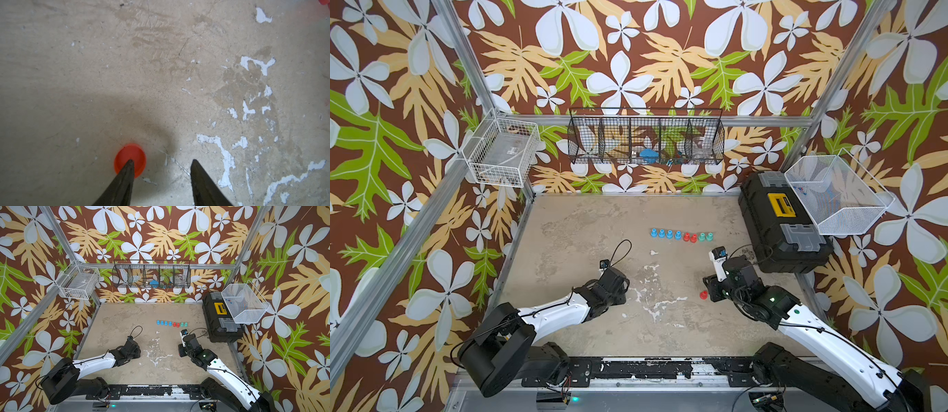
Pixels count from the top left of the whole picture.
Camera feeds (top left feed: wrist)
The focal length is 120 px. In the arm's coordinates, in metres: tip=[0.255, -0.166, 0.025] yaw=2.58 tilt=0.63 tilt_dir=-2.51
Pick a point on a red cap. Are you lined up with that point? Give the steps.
Red cap: at (130, 152)
Going straight down, the gripper lands at: (159, 159)
Gap right in the picture ~ -0.027 m
Gap up in the picture ~ 0.009 m
Picture right, in the arm's axes = (cos(yaw), sin(yaw)) = (cos(2.58), sin(2.58)) = (-0.846, 0.533)
Picture up, in the arm's axes = (-sin(yaw), cos(yaw)) = (-0.533, -0.846)
Move = gap right * picture right + gap up * picture up = -0.027 * (-0.846, 0.533) + 0.009 * (-0.533, -0.846) = (0.018, -0.022) m
New position = tip + move = (0.255, -0.166) + (0.018, -0.022) = (0.273, -0.188) m
Distance to move = sqrt(0.018**2 + (-0.022)**2) = 0.028 m
Lined up (within 0.02 m)? 0.028 >= 0.02, so no
